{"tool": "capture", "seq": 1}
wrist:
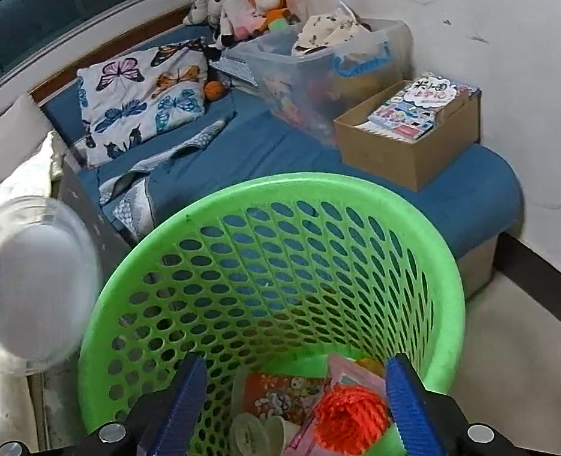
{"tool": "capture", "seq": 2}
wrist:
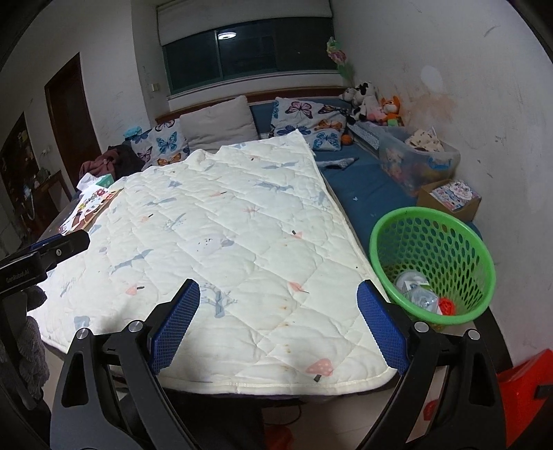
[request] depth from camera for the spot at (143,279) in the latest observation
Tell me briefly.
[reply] About 0.280 metres from the camera.
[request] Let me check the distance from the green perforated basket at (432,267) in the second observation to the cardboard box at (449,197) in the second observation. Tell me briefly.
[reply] Close to 0.514 metres.
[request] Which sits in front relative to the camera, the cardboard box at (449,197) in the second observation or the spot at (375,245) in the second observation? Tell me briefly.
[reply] The spot at (375,245) in the second observation is the nearer one.
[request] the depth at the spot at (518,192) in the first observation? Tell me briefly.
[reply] It's about 0.666 metres away.
